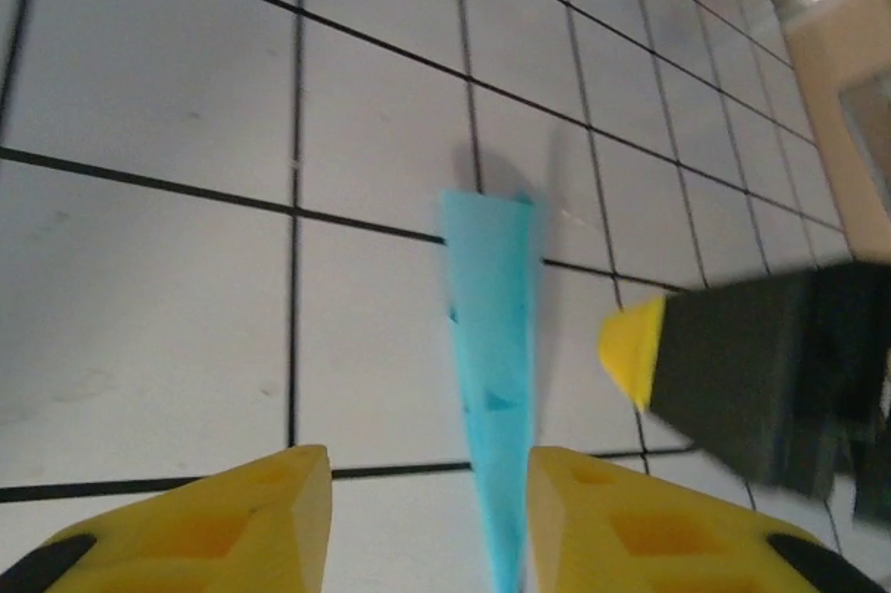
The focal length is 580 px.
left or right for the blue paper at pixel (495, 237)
right
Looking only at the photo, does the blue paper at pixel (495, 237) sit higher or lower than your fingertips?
higher
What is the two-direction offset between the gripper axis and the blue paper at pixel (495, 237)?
right 36 mm and down 45 mm
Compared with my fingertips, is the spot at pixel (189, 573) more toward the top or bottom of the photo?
bottom
